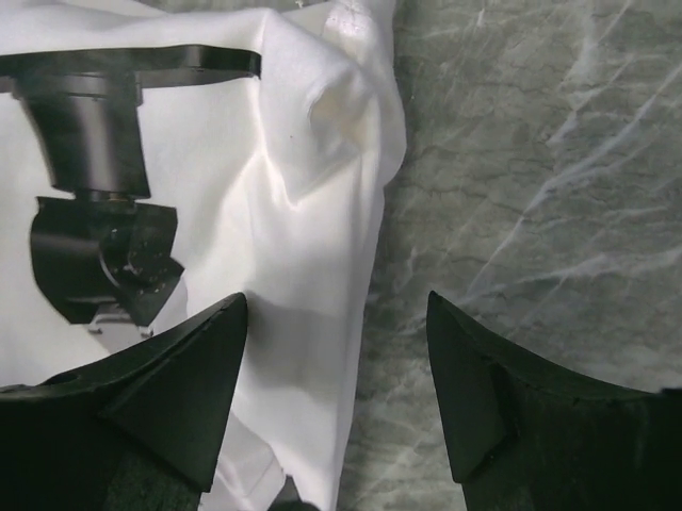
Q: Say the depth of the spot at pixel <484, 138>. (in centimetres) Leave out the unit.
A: 14.6
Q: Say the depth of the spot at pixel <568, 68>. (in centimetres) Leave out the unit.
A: 13.5
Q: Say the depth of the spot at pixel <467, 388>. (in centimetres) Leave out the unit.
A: 9.6
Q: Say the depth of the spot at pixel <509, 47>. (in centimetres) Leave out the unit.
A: 13.7
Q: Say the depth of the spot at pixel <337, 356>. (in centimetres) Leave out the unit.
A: 14.3
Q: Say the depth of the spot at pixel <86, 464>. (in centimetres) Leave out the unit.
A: 6.2
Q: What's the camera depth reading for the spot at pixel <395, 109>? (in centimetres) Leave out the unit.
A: 12.3
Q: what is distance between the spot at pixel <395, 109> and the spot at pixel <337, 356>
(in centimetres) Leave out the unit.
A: 8.2
